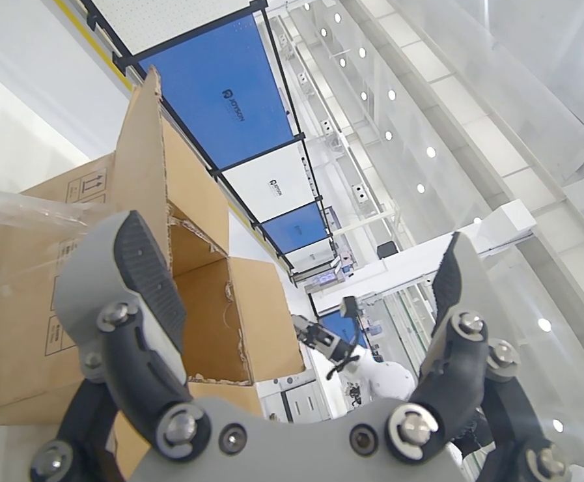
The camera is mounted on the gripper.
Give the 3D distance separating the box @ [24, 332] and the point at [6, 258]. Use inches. 3.9in
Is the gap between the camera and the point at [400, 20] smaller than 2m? no
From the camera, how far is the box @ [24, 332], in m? Around 0.266m.
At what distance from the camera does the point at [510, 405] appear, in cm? Looks like 7.3cm.
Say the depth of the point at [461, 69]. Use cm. 512.2cm.
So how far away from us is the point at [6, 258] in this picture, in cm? That's 31.1cm.
